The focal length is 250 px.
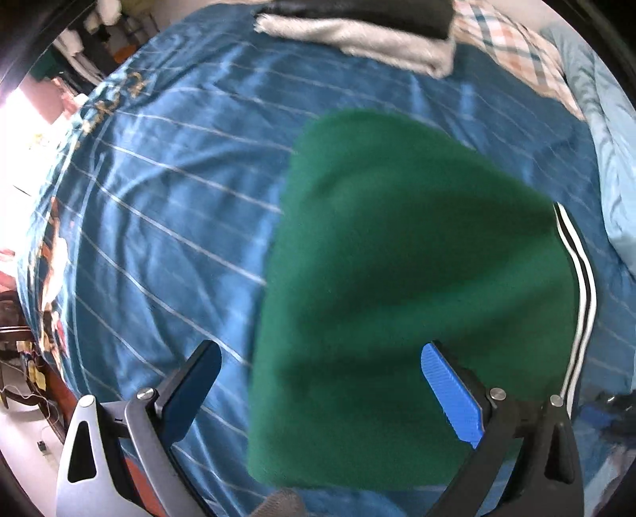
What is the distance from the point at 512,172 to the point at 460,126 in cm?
9.1

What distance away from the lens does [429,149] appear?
147mm

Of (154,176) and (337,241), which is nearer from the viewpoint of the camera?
(337,241)

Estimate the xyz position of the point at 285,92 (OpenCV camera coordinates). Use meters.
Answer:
(-0.042, -0.220, 0.241)

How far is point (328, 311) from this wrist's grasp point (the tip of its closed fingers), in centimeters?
1.3

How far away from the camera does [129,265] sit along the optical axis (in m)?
0.198

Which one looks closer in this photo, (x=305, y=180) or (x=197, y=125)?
(x=305, y=180)

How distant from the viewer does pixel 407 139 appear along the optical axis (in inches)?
5.85

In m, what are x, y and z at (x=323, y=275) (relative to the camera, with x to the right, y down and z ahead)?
(0.002, 0.003, 0.136)

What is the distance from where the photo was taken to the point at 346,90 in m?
0.244

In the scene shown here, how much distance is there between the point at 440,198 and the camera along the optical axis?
0.460 feet

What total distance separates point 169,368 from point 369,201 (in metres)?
0.220

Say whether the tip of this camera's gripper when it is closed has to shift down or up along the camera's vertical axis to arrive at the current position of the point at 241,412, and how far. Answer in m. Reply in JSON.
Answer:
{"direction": "down", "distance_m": 0.083}

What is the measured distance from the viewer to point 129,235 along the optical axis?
0.204m

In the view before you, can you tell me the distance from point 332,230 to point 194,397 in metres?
0.112

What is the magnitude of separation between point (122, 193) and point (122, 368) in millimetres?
203

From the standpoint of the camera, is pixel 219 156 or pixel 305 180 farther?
pixel 219 156

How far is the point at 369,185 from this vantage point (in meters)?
0.142

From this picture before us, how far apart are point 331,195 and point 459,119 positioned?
24.8 centimetres

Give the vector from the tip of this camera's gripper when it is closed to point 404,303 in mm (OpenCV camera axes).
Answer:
(50, -15, 7)

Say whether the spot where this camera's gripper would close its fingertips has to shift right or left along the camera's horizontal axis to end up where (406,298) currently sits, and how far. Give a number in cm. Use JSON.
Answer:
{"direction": "right", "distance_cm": 5.2}

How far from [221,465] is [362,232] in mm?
235

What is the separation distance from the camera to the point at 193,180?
0.710ft

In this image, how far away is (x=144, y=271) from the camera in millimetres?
199

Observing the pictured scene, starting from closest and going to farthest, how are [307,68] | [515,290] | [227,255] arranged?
[515,290], [227,255], [307,68]

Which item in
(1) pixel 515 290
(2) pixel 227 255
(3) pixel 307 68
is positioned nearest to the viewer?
(1) pixel 515 290

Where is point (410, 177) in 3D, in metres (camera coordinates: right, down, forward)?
(0.058, -0.059, 0.142)
